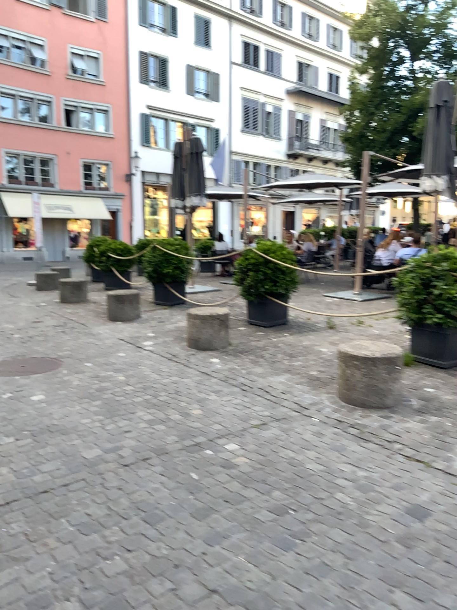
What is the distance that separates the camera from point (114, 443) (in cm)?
314

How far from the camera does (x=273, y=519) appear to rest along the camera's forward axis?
2.33 m

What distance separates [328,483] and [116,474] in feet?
3.71

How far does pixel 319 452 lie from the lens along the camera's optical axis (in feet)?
10.1

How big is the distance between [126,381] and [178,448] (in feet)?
4.93

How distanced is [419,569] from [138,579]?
1.09m

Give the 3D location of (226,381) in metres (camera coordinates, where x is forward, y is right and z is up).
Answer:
(4.56, -0.01, -0.74)

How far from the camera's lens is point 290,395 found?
417cm

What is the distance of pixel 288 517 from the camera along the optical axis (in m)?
2.35

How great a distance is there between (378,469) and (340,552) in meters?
0.86

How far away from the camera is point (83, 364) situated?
16.4 feet

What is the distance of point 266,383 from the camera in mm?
4508

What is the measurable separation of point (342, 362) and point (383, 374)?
0.31 m

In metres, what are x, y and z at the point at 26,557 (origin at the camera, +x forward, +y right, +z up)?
(2.06, -0.81, -1.05)

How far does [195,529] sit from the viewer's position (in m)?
2.25

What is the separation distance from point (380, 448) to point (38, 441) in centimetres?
212

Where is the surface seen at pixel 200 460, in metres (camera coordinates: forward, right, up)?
(2.94, -0.16, -0.93)

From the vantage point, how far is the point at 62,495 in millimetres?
2527
